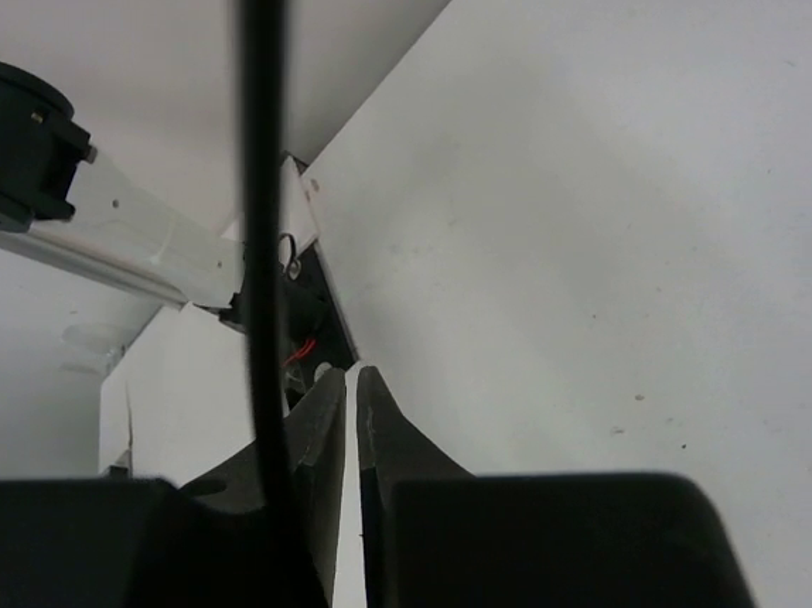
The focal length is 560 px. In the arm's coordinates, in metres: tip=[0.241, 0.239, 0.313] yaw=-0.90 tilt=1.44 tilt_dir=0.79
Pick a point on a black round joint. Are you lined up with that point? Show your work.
Black round joint: pixel (4, 144)
Where the gripper would land, going straight down: (685, 514)
Offset right in the picture ≈ -0.236 m
Offset up in the picture ≈ 0.200 m
Picture right, in the arm's axes = (cos(yaw), sin(yaw)) = (cos(-0.90), sin(-0.90)) = (0.622, -0.783)
Picture up, in the arm's axes = (-sin(yaw), cos(yaw)) = (0.783, 0.622)
Move = offset right × picture right + offset up × picture up = -0.236 × (0.622, -0.783) + 0.200 × (0.783, 0.622) = (0.010, 0.309) m
New position = tip + move = (0.241, 0.239) + (0.010, 0.309) = (0.251, 0.548) m
Length of the move = √(0.010² + 0.309²) = 0.309 m
Lined up (within 0.02 m)? 0.309 ≥ 0.02, so no
